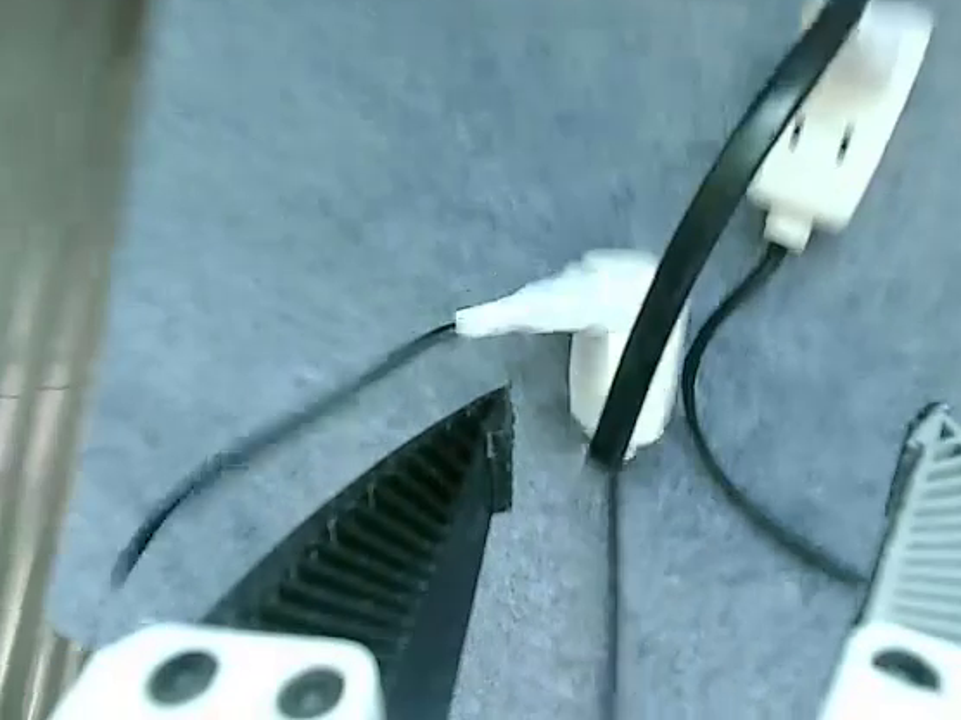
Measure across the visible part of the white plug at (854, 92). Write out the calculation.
Real size: about 7.0 cm
Edge pixels: (780, 243), (899, 4)
Apparent size = sqrt((899 - 780)^2 + (243 - 4)^2) = 267 px
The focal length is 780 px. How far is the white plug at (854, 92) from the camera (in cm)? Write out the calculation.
Distance from the camera = focal length * real size / apparent size = 780 * 7.0 / 267 = 20.4 cm
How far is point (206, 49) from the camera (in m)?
0.291
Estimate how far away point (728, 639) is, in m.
0.236
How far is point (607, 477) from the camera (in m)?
0.247
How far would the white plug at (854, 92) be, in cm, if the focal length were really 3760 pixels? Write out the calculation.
Distance from the camera = focal length * real size / apparent size = 3760 * 7.0 / 267 = 98.6 cm
